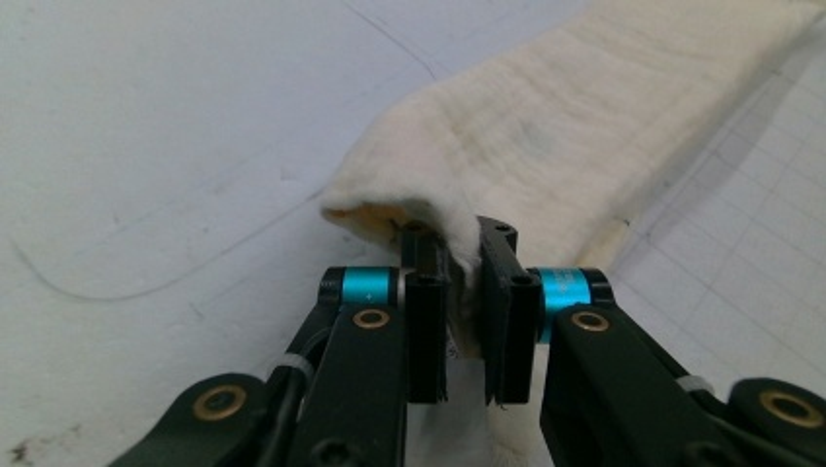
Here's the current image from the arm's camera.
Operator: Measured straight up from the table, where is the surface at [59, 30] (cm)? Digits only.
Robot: 0.0
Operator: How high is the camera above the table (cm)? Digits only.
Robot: 11.1
